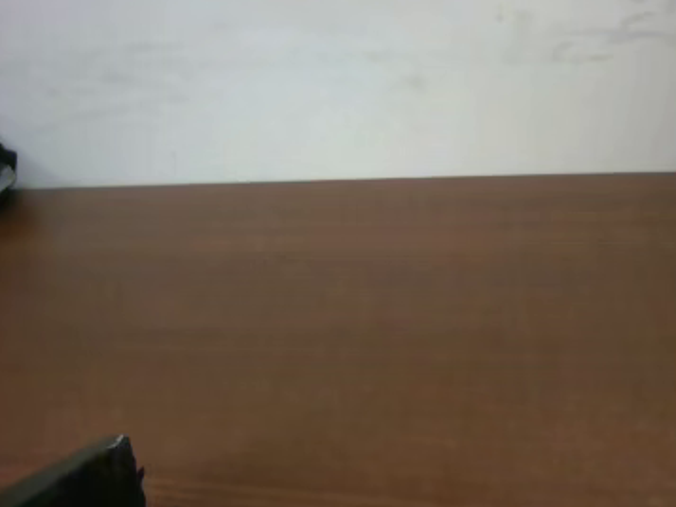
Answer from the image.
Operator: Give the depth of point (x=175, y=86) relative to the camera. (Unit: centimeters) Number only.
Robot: 64.6
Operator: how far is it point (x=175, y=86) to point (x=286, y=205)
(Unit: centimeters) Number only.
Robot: 17.1
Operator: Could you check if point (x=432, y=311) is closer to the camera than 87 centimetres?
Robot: Yes.
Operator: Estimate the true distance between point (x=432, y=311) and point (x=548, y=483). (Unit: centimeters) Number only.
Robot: 16.0
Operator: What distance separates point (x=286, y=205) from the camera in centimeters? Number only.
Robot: 61.3
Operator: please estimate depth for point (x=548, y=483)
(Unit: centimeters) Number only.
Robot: 28.8
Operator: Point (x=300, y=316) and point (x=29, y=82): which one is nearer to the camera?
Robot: point (x=300, y=316)
